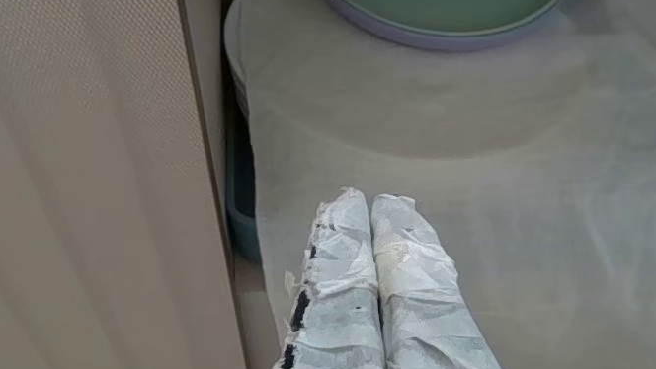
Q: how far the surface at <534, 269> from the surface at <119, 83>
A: 25.9 centimetres
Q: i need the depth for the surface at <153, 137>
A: 26.6 centimetres
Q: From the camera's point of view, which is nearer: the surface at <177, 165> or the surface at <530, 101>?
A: the surface at <177, 165>
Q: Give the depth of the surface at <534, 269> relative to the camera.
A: 38.3 centimetres
